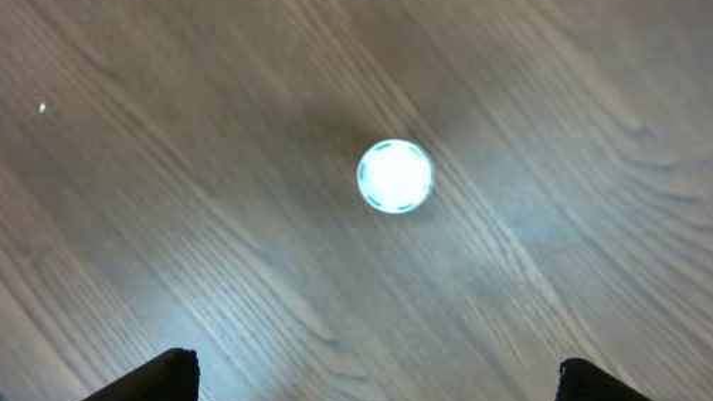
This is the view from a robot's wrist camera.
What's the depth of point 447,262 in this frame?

35.2 centimeters or so.

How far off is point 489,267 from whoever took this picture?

34.9 centimeters, roughly.

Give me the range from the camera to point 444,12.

Estimated at 33.2 centimeters.

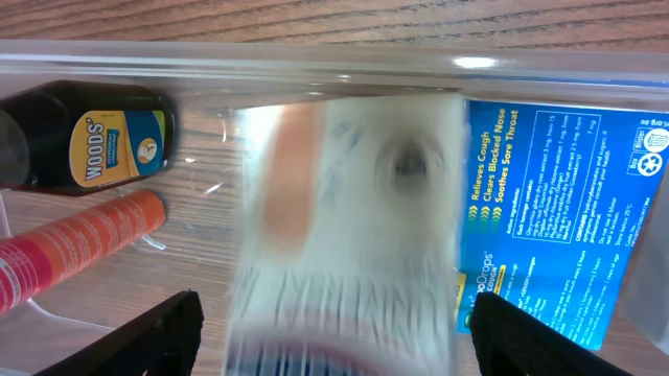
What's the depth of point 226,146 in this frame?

20.2 centimeters or so.

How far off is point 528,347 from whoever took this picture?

6.7 centimeters, roughly.

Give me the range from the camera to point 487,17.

Estimated at 16.1 centimeters.

